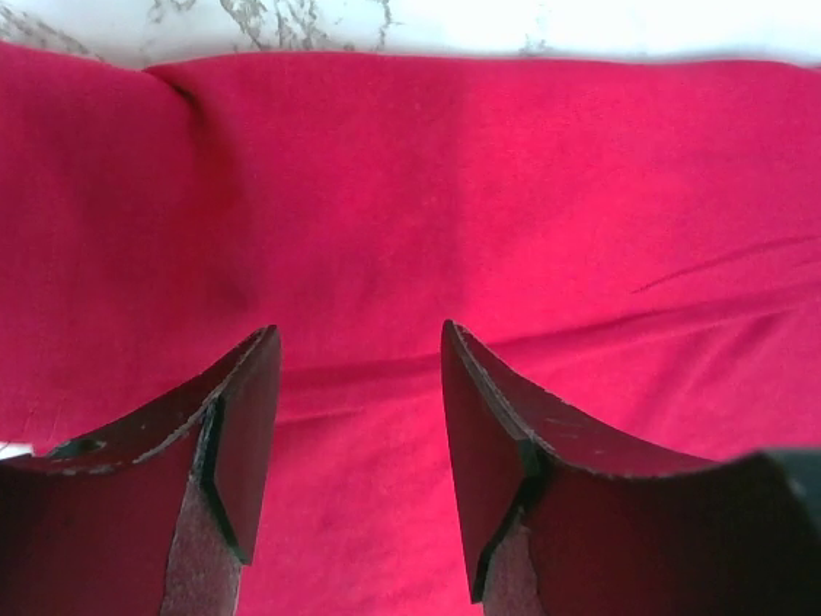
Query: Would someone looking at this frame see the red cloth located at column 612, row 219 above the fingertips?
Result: yes
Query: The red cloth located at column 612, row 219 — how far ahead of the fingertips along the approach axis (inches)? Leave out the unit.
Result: 2.3
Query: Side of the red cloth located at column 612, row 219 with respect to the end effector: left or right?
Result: right
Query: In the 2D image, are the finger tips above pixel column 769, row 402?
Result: yes
